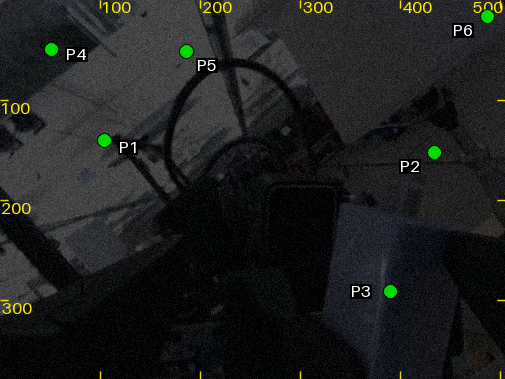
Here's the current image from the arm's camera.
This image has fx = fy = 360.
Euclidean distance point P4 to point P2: 3.75 meters
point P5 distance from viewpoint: 3.79 meters
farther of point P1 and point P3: point P1
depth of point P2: 4.01 meters
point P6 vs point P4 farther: point P4
